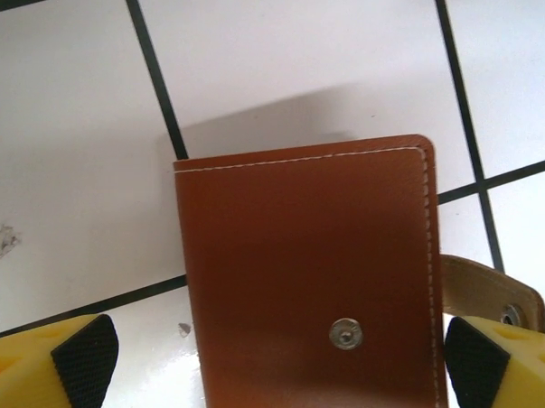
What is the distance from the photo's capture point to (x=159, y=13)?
0.113 m

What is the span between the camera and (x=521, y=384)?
2.59 inches

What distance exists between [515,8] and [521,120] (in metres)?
0.039

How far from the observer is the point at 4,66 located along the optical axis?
0.363 ft

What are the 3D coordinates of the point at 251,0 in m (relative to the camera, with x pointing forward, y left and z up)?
(0.115, 0.007, 0.066)

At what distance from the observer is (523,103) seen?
0.127 metres

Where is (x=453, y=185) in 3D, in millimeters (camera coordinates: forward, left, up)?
(128, -66, 7)

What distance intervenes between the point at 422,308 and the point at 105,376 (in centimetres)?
8.2

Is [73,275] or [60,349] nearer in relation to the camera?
[60,349]

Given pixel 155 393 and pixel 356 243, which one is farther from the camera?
pixel 155 393

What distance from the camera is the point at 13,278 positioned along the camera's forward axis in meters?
0.118

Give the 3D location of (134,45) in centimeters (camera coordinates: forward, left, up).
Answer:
(11.3, 4.4, 5.1)

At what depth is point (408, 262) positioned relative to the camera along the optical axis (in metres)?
0.085

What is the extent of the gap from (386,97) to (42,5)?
114 mm

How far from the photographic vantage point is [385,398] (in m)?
0.091

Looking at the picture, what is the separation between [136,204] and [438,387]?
4.07 inches

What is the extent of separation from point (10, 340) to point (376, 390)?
0.283ft

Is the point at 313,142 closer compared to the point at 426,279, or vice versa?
the point at 426,279

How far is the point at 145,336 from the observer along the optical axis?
0.124 m

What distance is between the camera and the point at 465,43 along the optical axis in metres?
0.123

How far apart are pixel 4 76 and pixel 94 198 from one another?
4.6cm
